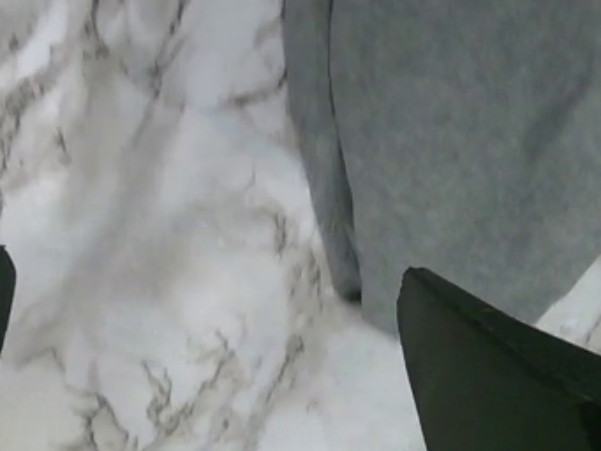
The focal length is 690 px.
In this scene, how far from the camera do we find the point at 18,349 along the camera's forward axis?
0.26 metres

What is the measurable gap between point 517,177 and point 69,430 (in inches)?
7.86

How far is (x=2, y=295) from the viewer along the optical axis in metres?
0.14

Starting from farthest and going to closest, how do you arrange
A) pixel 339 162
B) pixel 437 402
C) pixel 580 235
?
1. pixel 580 235
2. pixel 339 162
3. pixel 437 402

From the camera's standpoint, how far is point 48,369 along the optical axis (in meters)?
0.26

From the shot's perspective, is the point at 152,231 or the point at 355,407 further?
the point at 355,407

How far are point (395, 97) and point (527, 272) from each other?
0.09m

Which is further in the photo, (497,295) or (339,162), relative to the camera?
(497,295)

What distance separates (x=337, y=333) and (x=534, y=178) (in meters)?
0.09

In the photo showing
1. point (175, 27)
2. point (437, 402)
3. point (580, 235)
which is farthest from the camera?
point (580, 235)

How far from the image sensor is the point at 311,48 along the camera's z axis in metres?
0.23

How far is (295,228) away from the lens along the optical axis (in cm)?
25.4

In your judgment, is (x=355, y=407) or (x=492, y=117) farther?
(x=355, y=407)

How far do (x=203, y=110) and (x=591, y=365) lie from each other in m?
0.17

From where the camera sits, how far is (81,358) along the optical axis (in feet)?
0.86

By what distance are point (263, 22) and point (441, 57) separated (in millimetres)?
61

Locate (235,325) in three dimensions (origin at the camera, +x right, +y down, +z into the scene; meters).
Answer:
(-0.025, 0.038, 0.266)

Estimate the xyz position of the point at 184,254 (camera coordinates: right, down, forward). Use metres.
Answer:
(-0.043, 0.011, 0.253)

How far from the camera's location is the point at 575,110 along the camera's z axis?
250mm

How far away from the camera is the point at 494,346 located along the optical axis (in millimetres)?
105

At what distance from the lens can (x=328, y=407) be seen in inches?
11.21

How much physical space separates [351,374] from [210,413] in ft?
0.19

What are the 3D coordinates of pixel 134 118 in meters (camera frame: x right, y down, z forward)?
(-0.057, -0.037, 0.232)
